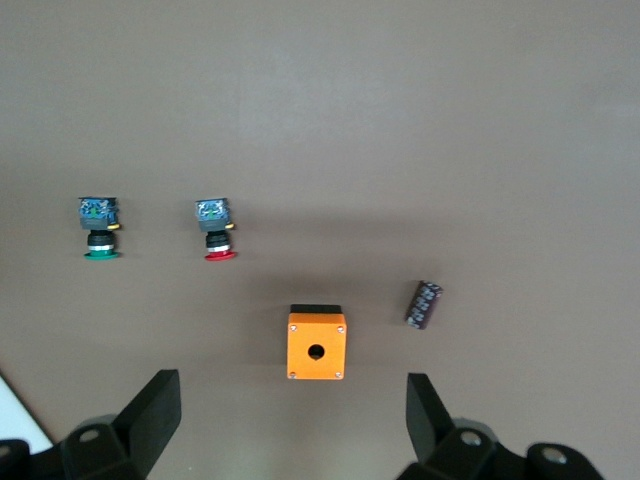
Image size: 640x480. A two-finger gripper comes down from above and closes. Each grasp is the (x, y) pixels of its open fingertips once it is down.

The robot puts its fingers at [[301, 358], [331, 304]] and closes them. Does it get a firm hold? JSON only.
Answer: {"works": false, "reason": "finger_hits_object"}

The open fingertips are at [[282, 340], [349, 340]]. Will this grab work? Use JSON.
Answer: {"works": true}

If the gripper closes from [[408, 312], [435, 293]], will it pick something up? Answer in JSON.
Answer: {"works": false, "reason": "too_narrow"}

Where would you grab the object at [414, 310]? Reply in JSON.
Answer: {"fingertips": [[417, 331], [431, 276]]}

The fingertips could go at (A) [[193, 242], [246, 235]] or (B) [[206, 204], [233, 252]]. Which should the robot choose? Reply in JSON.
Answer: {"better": "A", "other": "too_narrow"}

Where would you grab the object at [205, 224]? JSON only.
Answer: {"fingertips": [[197, 230], [242, 224]]}

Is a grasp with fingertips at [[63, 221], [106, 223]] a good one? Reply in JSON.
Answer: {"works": false, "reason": "finger_hits_object"}

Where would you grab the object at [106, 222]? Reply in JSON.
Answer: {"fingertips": [[84, 240], [127, 241]]}

